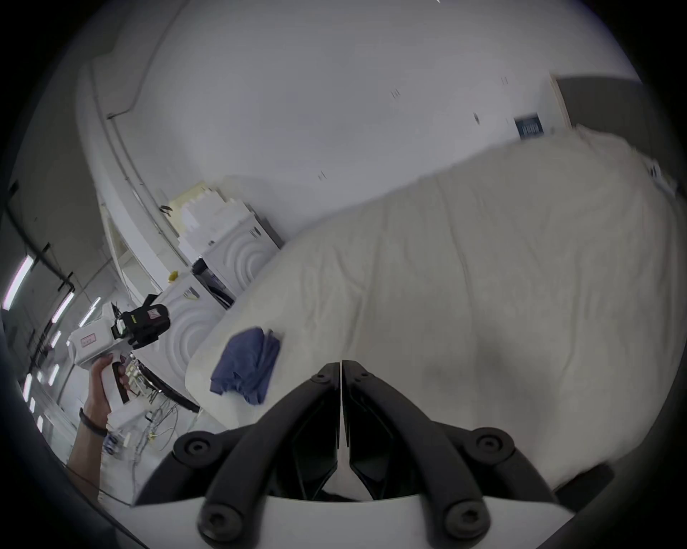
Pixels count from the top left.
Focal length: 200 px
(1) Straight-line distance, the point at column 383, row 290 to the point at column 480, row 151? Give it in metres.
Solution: 0.985 metres
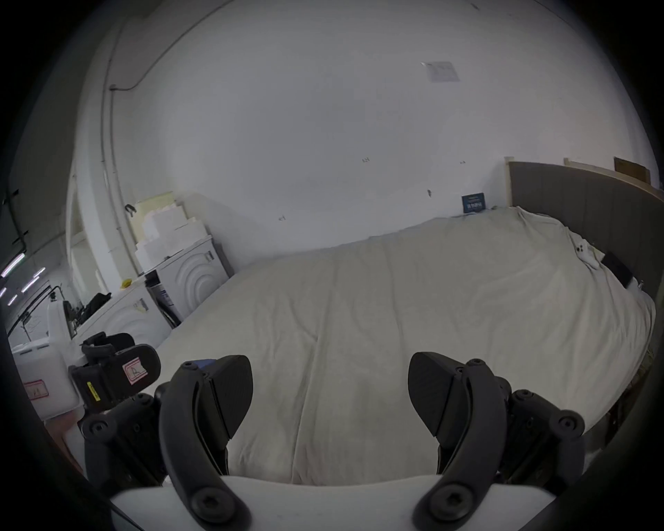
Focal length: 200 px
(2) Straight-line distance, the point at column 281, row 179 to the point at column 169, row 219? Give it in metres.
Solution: 0.840 metres
